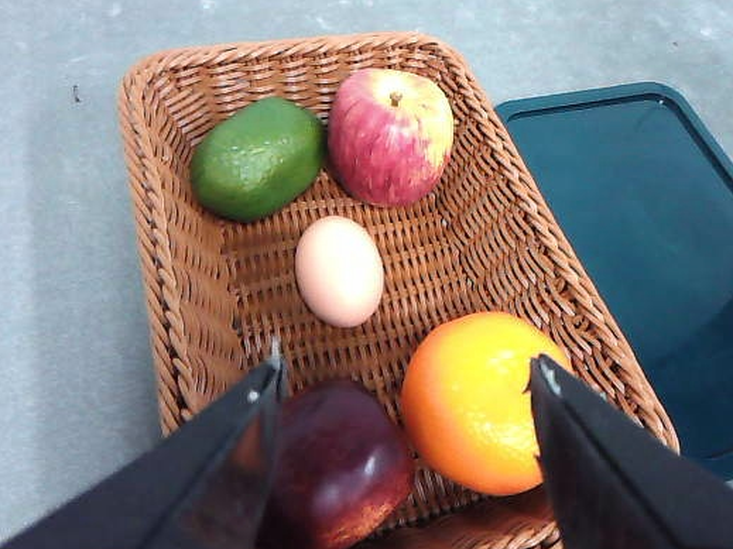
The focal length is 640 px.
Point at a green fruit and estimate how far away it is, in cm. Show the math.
Pixel: (259, 158)
Edge pixels: (198, 200), (318, 120)
Size in the image = √((318 - 198)² + (200 - 120)²) = 144 px
Real size ≈ 7.8 cm
Depth = focal length · real size / size in the image = 640 · 7.8 / 144 = 34.7 cm
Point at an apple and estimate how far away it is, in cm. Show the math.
Pixel: (390, 116)
Edge pixels: (385, 205), (395, 70)
Size in the image = √((395 - 385)² + (205 - 70)²) = 135 px
Real size ≈ 7.6 cm
Depth = focal length · real size / size in the image = 640 · 7.6 / 135 = 36.0 cm
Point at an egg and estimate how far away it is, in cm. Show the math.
Pixel: (336, 257)
Edge pixels: (339, 216), (339, 326)
Size in the image = 326 - 216 = 110 px
Real size ≈ 5.6 cm
Depth = focal length · real size / size in the image = 640 · 5.6 / 110 = 32.6 cm
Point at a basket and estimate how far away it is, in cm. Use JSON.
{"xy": [482, 244], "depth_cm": 35.8}
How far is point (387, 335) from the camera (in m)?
0.337
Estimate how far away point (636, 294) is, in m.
0.386
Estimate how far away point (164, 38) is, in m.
0.458
